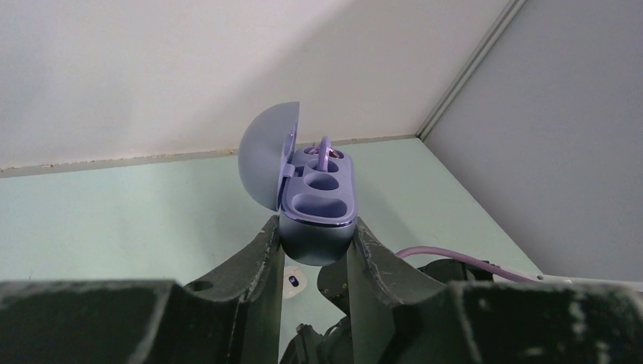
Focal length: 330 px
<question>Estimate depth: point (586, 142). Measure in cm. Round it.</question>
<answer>74</answer>
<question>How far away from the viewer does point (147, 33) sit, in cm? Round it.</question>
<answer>46</answer>
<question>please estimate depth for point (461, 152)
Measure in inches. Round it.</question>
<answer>39</answer>
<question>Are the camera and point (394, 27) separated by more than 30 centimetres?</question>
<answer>yes</answer>
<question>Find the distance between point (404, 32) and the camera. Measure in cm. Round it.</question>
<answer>70</answer>
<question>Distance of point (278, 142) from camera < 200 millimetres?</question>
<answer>yes</answer>
